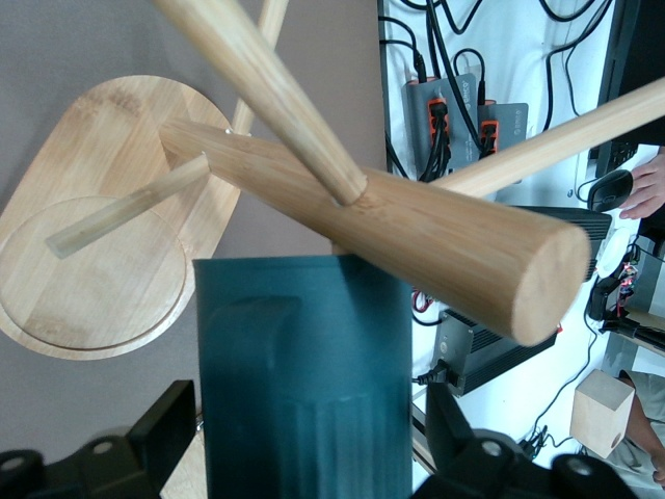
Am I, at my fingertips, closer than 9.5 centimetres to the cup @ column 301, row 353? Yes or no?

yes

